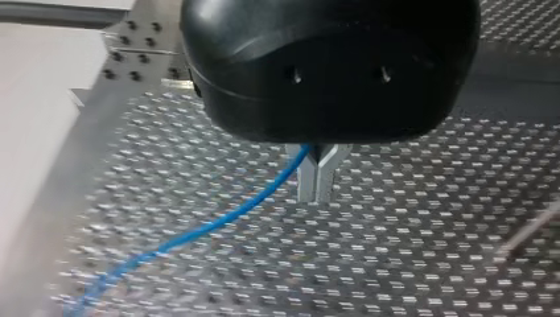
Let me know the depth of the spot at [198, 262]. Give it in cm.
31.8 cm
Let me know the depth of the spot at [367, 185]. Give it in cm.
36.8 cm
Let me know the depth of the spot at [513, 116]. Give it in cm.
43.8 cm
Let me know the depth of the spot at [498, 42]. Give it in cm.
51.2 cm
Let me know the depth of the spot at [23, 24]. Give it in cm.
54.0 cm
